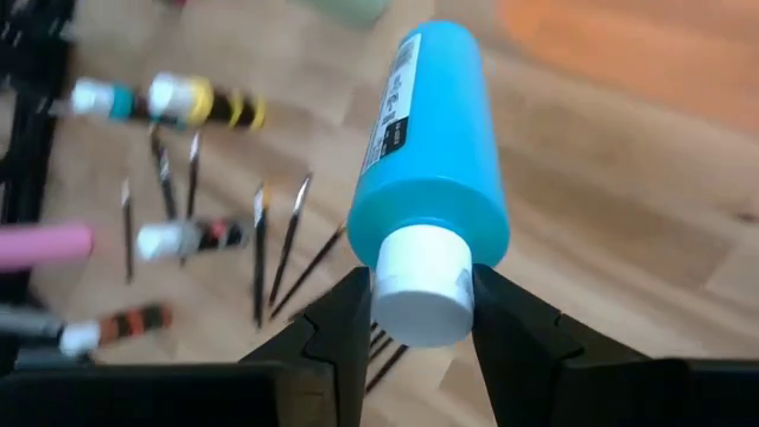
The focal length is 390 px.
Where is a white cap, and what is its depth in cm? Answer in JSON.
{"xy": [422, 300], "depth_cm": 9.3}
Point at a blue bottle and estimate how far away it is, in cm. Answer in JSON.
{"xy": [428, 217], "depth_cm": 10.8}
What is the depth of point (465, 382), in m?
0.31
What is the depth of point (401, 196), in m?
0.11
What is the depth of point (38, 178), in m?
0.58
